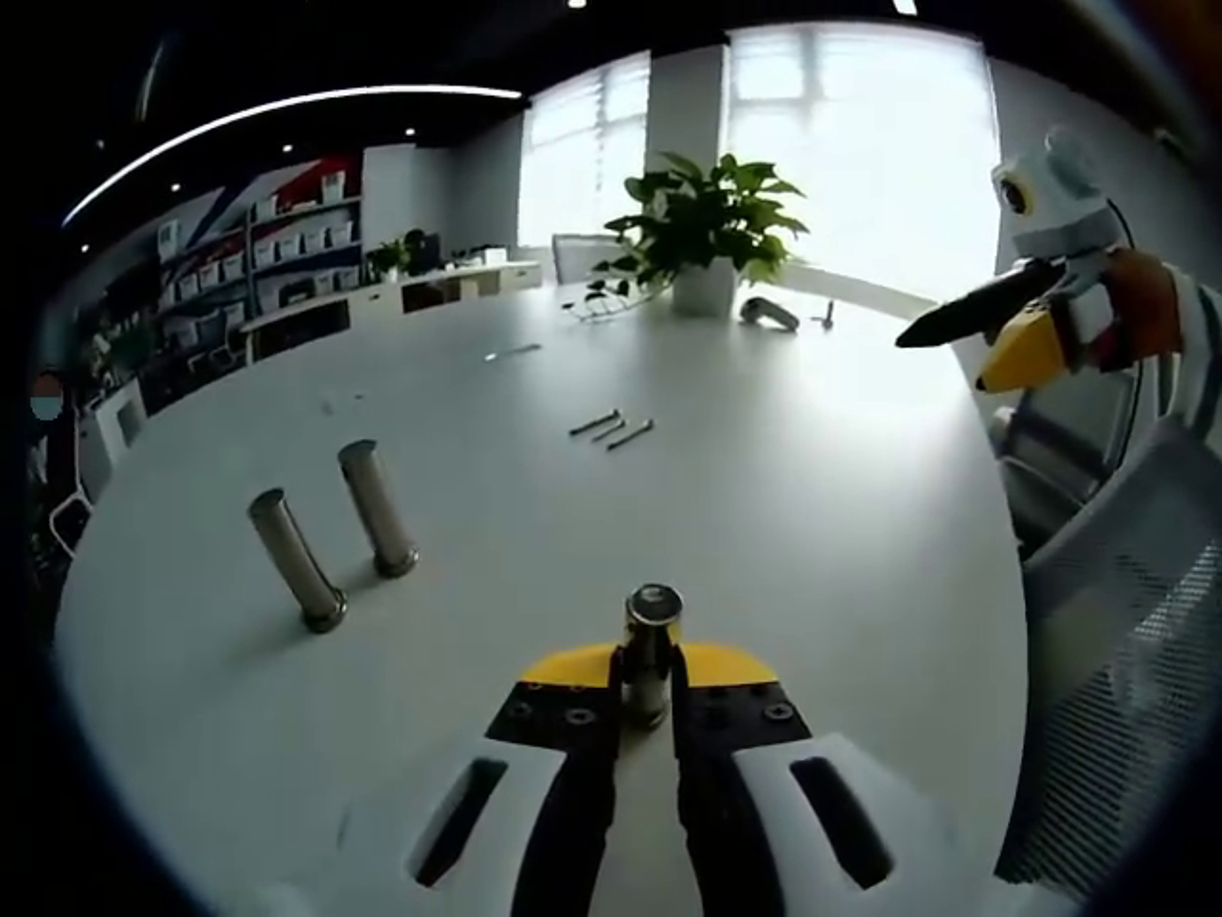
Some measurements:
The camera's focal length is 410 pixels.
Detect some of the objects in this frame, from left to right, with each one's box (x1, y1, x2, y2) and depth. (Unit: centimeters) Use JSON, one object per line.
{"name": "white desk", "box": [239, 262, 542, 334], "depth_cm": 281.0}
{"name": "green potted plant", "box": [367, 239, 411, 283], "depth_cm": 233.8}
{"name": "gray mesh chair", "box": [552, 235, 621, 285], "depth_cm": 150.8}
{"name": "green potted plant", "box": [586, 153, 808, 315], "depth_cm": 68.3}

